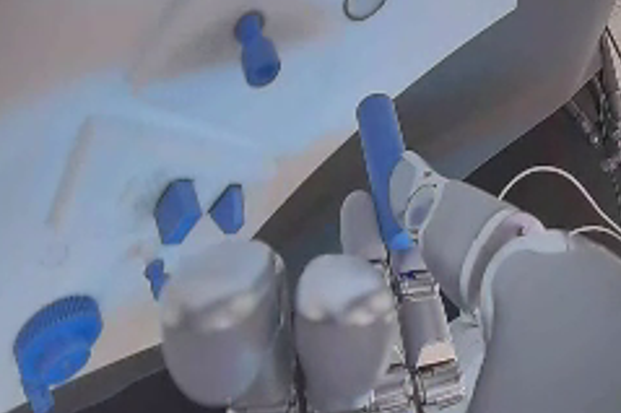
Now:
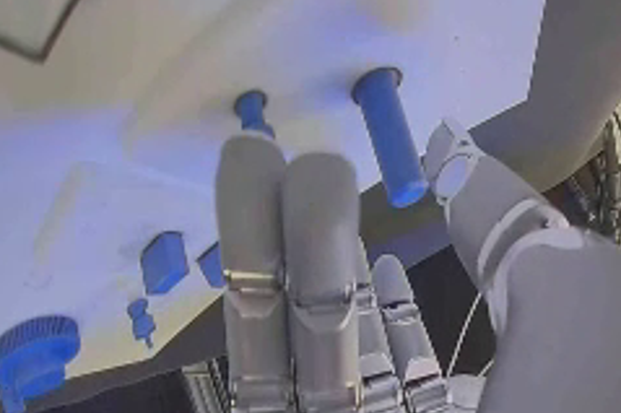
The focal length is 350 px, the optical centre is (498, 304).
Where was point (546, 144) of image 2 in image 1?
[542, 60]
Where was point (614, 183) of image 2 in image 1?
[615, 102]
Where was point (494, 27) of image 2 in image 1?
out of view
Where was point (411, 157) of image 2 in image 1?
moved
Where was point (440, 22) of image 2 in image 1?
out of view
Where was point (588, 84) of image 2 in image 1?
out of view
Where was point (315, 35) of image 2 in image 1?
out of view
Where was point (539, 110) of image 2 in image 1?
[530, 20]
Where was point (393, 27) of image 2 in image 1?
out of view
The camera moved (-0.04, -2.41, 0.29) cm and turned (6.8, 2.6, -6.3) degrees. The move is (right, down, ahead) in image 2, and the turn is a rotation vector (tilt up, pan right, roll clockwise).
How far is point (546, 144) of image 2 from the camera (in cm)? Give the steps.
In image 1: (542, 60)
Lens distortion: too large to triangulate
Estimated depth: about 36.0 cm
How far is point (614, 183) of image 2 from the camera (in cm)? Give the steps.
In image 1: (615, 102)
Lens distortion: too large to triangulate
Estimated depth: about 63.7 cm
